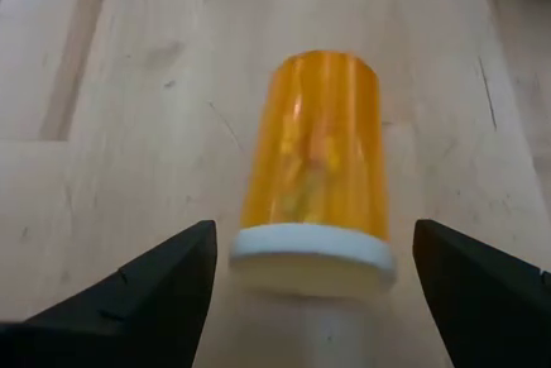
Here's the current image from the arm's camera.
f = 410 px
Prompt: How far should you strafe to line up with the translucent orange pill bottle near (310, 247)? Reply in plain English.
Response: Around 4 mm left.

